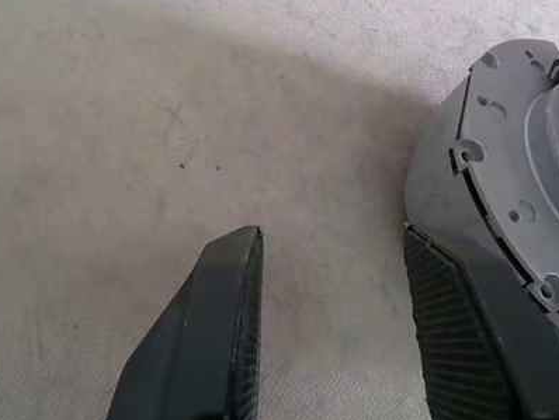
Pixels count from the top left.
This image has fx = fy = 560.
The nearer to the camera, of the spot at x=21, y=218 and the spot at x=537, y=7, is the spot at x=21, y=218.
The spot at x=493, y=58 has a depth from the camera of 14.9 cm.
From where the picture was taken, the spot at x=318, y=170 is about 14.9 cm away.
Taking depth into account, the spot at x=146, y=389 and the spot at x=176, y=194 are 6.6 cm apart.
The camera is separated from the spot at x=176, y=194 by 12.9 cm.
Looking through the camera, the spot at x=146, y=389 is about 6.9 cm away.
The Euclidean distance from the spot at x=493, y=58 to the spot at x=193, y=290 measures 10.8 cm.
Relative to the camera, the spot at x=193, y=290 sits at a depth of 8.9 cm.
